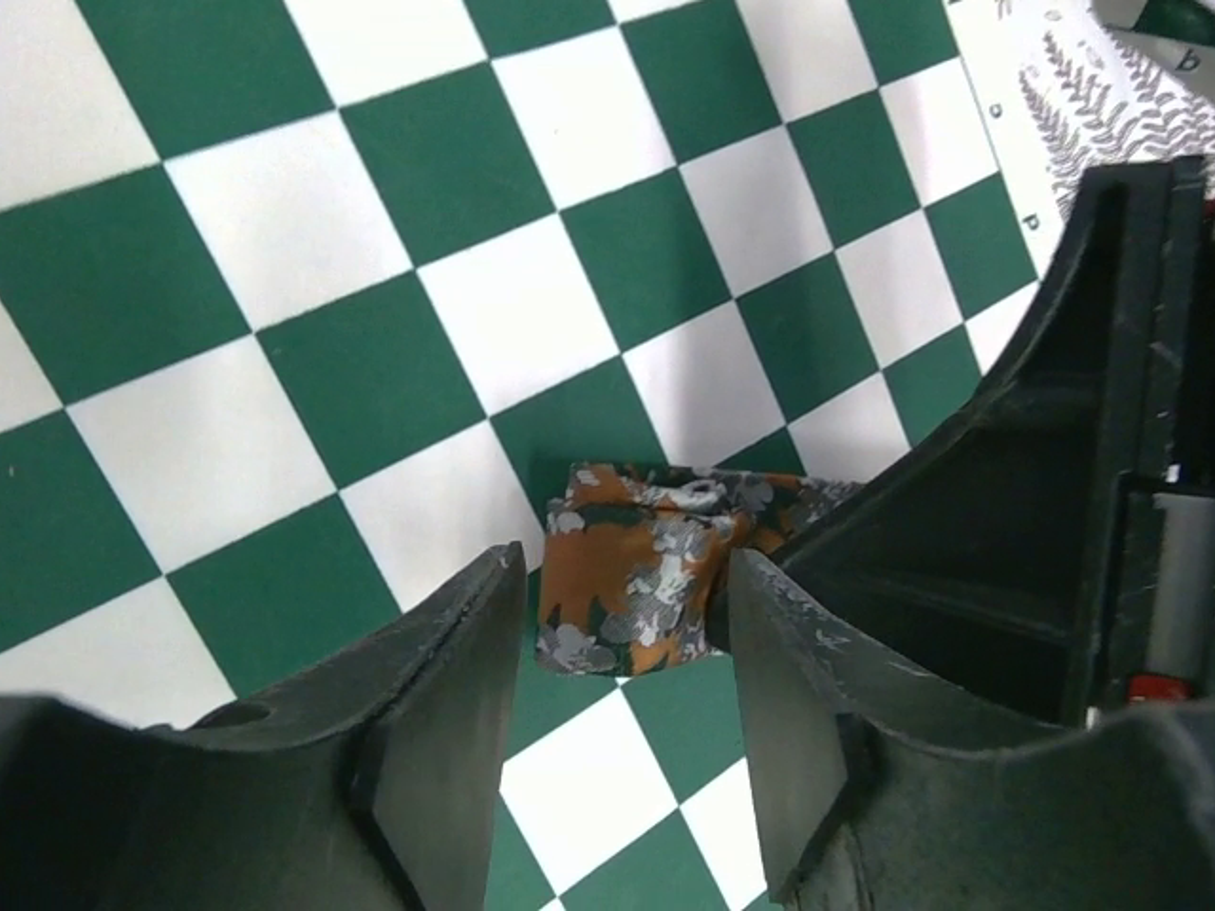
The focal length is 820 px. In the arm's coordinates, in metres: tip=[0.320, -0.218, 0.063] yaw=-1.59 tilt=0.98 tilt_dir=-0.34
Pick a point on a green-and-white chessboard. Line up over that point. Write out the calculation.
Green-and-white chessboard: at (295, 264)
Going straight down, the gripper lands at: (576, 558)
Error right in the image ≈ -0.054 m
Error up in the image ≈ 0.062 m
Image right, in the arm's axes = (cos(yaw), sin(yaw)) = (cos(-1.59), sin(-1.59)) = (-0.019, -1.000)
Image up, in the arm's axes = (-sin(yaw), cos(yaw)) = (1.000, -0.019)
Move = error right * image right + error up * image up = -0.054 * (-0.019, -1.000) + 0.062 * (1.000, -0.019) = (0.063, 0.053) m
Goal = tip + move = (0.320, -0.218) + (0.063, 0.053) = (0.383, -0.165) m
Distance to move = sqrt(0.063^2 + 0.053^2) = 0.082 m
Lined up before the move (within 0.02 m)? 0.082 >= 0.02, so no
